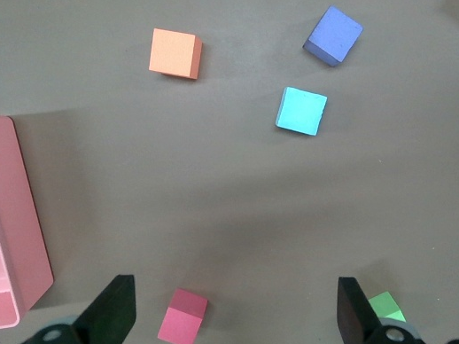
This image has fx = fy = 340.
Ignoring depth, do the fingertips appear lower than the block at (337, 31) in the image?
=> yes
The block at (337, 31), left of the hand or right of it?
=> right
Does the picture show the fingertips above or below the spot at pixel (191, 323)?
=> above
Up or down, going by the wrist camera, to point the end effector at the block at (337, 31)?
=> up
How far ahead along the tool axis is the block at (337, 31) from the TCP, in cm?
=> 33.9 centimetres
